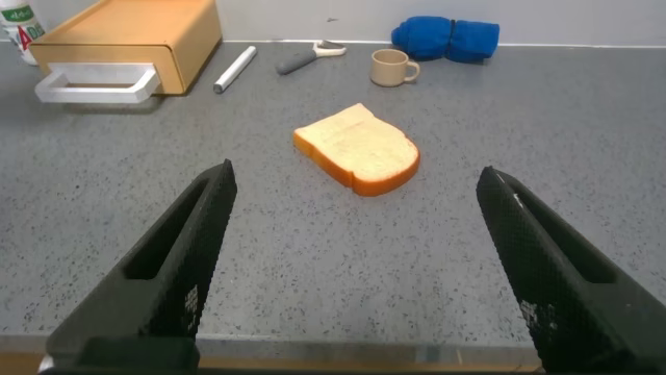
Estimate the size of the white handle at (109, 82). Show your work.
Actual size ≈ 15.2 cm
Edges: (40, 82), (159, 82)
Apparent size = 159 - 40 = 119 px
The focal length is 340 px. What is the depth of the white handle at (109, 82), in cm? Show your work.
Distance = focal length × actual size / apparent size = 340 × 15.2 / 119 = 43.4 cm
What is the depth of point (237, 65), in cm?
54.4
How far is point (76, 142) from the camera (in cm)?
42.6
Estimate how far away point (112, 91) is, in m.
0.43
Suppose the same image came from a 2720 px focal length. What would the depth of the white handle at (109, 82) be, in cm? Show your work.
Distance = focal length × actual size / apparent size = 2720 × 15.2 / 119 = 347.4 cm
